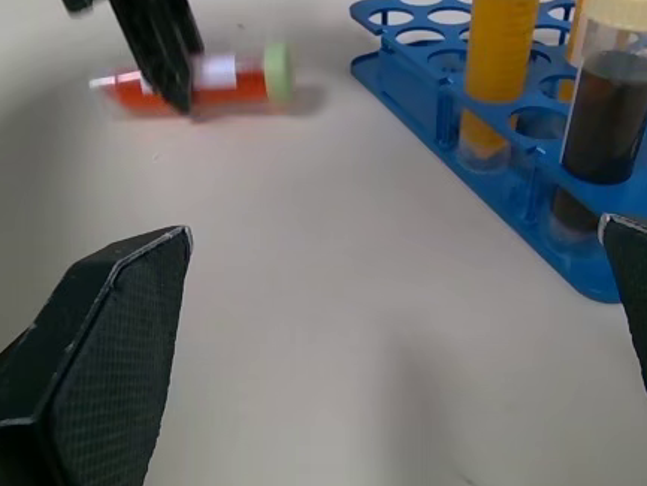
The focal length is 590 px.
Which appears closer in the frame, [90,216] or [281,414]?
[281,414]

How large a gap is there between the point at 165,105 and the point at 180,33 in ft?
0.16

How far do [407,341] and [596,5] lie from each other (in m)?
0.13

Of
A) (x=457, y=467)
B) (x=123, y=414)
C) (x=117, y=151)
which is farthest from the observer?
(x=117, y=151)

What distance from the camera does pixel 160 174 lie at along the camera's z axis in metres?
0.31

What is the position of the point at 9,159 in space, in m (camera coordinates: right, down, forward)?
(-0.173, -0.046, 0.327)

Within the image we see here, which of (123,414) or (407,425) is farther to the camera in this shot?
(407,425)

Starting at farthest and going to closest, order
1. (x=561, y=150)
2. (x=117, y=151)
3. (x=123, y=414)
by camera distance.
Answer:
(x=117, y=151) → (x=561, y=150) → (x=123, y=414)

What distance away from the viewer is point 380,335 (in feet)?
0.73

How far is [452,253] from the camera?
0.839 feet

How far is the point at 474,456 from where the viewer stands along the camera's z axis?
0.601 feet

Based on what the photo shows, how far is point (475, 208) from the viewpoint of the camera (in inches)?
11.01

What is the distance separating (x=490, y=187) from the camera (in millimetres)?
278

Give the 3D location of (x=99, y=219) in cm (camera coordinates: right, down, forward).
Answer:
(-10.6, -1.2, 28.3)

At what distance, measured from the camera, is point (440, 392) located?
0.20 m

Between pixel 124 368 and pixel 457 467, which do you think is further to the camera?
pixel 457 467

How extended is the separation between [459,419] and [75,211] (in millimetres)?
202

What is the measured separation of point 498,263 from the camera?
250mm

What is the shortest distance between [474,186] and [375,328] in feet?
0.32

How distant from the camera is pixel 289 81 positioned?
0.34 metres

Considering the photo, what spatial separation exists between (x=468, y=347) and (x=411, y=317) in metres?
0.02

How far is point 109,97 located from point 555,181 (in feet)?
0.91

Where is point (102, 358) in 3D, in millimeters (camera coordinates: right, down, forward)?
(-24, 13, 67)
